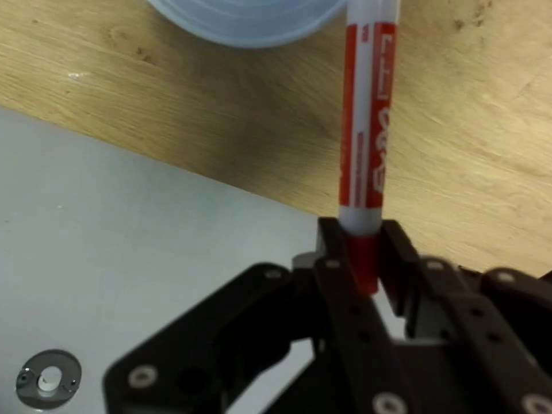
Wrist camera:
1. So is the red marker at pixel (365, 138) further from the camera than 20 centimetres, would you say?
no
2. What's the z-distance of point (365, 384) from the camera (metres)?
The depth is 0.073 metres.
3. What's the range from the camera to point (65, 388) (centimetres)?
Depth: 52.4 centimetres.
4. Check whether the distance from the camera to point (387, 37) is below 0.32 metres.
yes
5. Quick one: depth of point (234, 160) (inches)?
It's 14.7 inches away.
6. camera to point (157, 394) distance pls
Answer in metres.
That's 0.079 metres.
